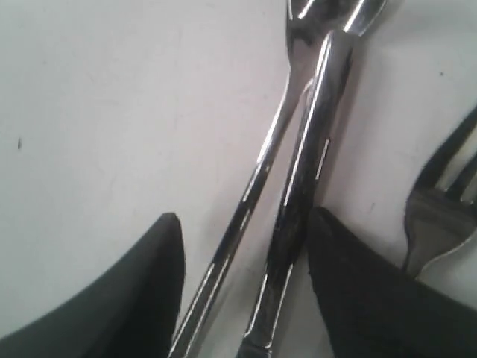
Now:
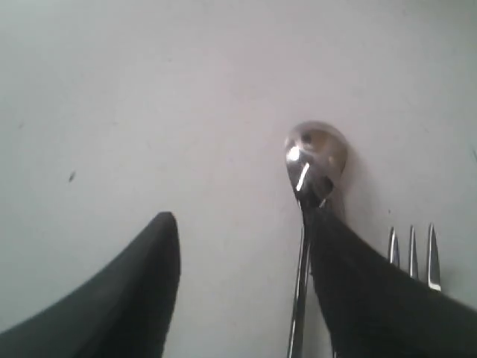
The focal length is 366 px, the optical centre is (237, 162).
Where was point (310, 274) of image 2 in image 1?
on the gripper
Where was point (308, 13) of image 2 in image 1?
out of view
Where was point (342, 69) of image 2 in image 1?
out of view
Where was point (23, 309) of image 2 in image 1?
[13, 293]
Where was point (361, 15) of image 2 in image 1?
out of view
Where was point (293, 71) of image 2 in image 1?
out of view
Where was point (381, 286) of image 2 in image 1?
on the gripper
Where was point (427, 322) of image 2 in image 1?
on the gripper
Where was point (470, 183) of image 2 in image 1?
out of view
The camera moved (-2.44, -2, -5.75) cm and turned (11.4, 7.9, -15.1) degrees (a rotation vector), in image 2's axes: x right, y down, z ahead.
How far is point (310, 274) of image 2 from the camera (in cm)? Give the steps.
Match in image 1: it moves with the camera, so can't triangulate
Estimated depth ~ 10.6 cm
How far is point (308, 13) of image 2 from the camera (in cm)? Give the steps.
Match in image 1: out of view, so can't triangulate
Estimated depth ~ 23.1 cm
